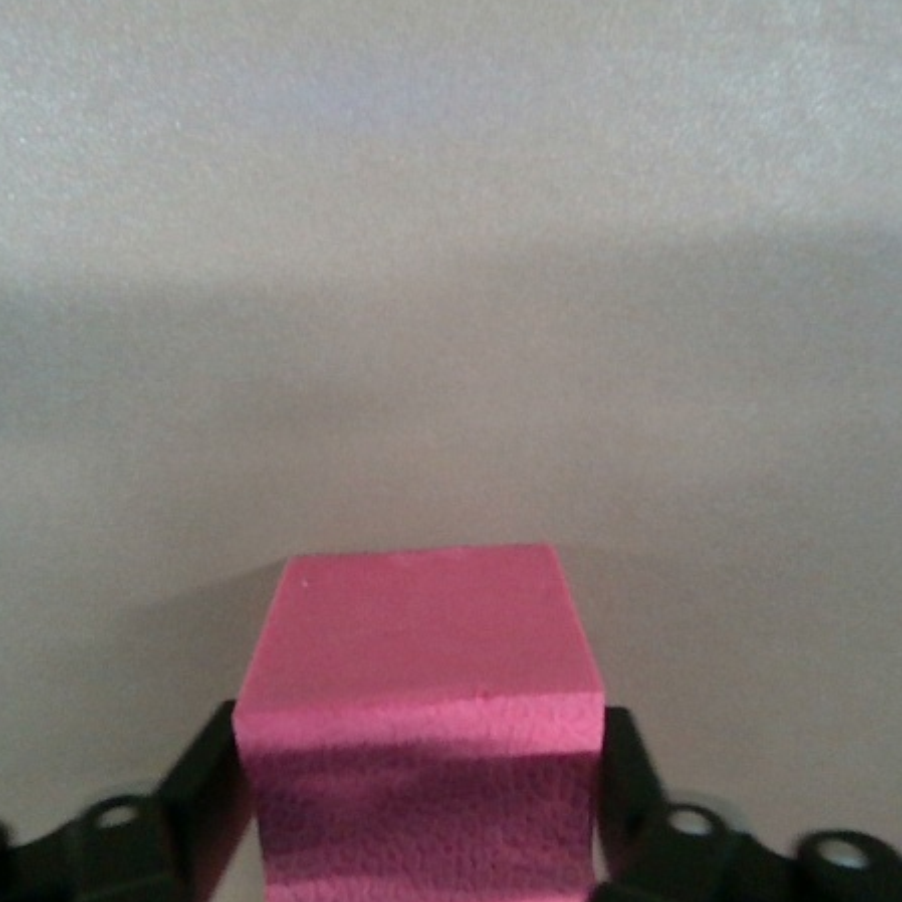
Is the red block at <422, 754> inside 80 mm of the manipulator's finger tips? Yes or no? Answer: yes
